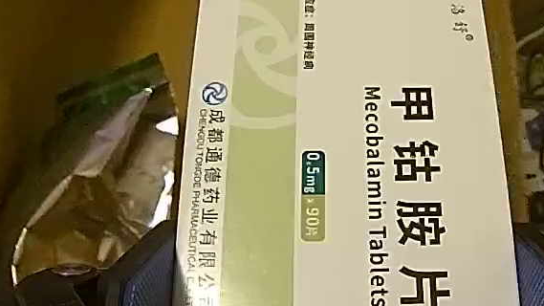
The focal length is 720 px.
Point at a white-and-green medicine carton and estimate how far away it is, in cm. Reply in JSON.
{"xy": [345, 225], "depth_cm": 12.9}
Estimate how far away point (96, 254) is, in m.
0.260
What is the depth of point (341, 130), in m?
0.139
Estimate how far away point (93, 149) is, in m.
0.280
